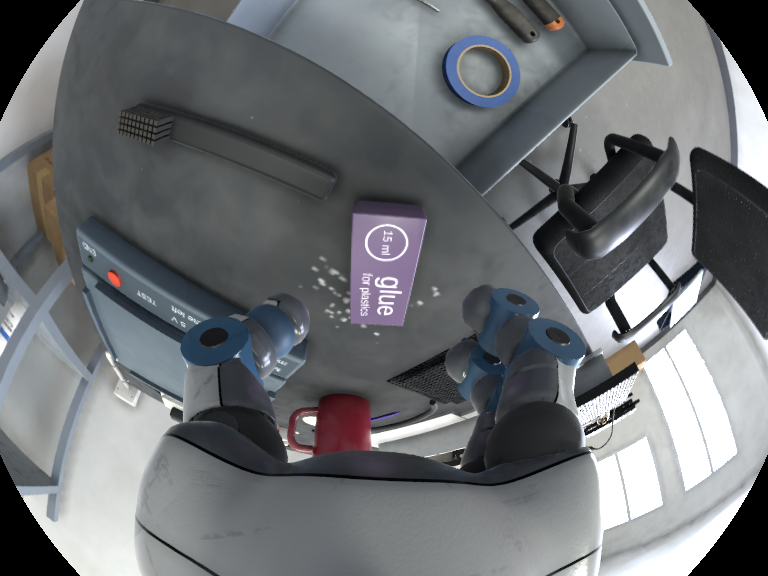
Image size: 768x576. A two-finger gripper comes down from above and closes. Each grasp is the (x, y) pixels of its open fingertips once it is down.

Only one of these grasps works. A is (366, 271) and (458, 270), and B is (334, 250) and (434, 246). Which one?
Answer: B

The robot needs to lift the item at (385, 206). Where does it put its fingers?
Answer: [[336, 262], [427, 268]]

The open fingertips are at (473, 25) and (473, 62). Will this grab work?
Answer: Yes

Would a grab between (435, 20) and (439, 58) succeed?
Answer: No

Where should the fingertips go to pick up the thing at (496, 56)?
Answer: [[465, 31], [474, 56]]

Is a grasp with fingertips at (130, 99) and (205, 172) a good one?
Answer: Yes

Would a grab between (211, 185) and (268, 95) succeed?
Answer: Yes

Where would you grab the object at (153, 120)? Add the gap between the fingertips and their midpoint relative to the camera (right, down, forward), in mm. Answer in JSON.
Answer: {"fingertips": [[214, 168], [232, 106]], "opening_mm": 40, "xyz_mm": [-91, -84, 104]}

